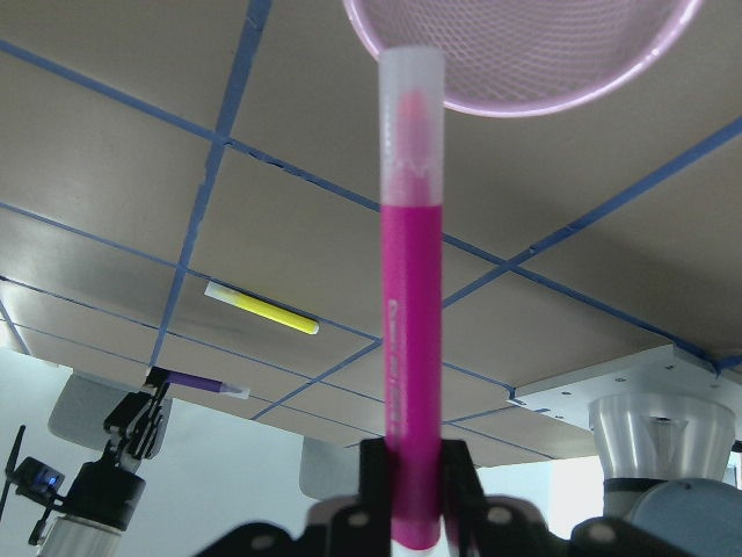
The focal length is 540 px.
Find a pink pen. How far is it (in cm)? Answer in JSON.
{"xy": [410, 70], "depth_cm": 12.1}
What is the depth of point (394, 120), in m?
0.124
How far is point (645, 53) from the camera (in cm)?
14.3
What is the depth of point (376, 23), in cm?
15.5
